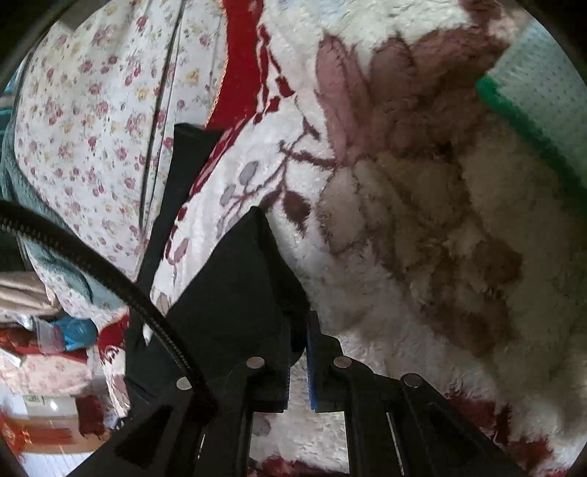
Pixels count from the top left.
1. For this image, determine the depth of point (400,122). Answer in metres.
In camera coordinates, point (400,122) has a depth of 0.066 metres.
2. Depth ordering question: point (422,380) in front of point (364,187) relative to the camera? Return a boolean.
True
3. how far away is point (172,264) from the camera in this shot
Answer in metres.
Point (172,264) appears at a camera distance of 0.276 metres.
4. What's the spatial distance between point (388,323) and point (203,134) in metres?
The actual distance between point (388,323) and point (203,134) is close to 0.330 metres.
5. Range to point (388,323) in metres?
The camera depth at point (388,323) is 0.104 metres.
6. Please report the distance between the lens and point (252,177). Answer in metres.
The range from the camera to point (252,177) is 0.182 metres.
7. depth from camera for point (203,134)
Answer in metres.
The photo places point (203,134) at a depth of 0.276 metres.
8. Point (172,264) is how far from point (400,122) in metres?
Straight-line distance, point (400,122) to point (172,264): 0.300 metres.
